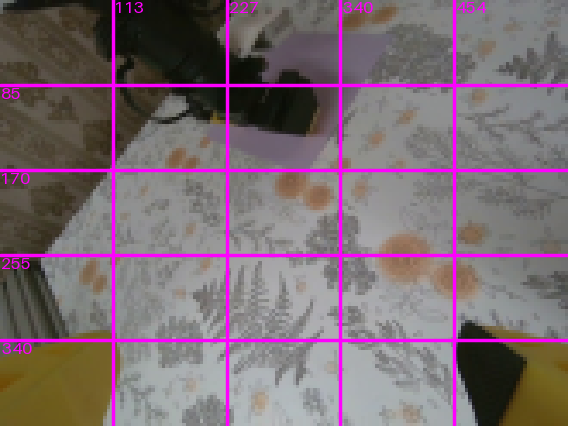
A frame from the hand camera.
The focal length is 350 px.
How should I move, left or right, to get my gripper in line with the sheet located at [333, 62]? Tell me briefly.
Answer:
The sheet located at [333, 62] lies to the gripper's right.
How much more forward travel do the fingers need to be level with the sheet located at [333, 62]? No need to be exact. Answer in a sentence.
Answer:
In the gripper's forward direction, the gap from the tips to the sheet located at [333, 62] measures 393 millimeters.
